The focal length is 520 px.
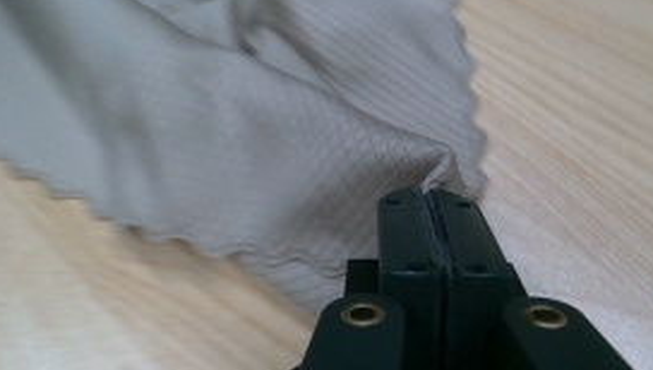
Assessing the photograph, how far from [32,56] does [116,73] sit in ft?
0.117

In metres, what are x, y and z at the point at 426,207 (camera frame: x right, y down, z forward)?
(0.019, 0.004, 0.097)

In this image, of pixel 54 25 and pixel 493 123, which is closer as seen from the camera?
pixel 493 123

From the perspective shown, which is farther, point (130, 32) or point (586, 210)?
point (130, 32)

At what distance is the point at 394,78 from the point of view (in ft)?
0.496

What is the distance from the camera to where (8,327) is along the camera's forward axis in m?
0.131

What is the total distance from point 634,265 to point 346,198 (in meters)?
0.075

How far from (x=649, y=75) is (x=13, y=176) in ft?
0.608

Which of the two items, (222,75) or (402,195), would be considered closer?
(402,195)

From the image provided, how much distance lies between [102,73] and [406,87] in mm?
85

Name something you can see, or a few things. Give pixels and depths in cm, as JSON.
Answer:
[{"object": "cloth", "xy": [234, 82], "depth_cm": 13.5}]

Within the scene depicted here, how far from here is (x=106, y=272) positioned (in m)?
0.136

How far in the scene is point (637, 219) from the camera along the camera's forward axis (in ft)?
0.419

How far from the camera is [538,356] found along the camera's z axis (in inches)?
2.37

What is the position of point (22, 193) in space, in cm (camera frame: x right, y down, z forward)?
(-8.1, 0.3, 15.0)

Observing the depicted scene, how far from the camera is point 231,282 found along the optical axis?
12.7 centimetres

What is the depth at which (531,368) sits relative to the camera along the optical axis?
59 millimetres

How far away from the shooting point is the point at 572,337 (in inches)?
2.50
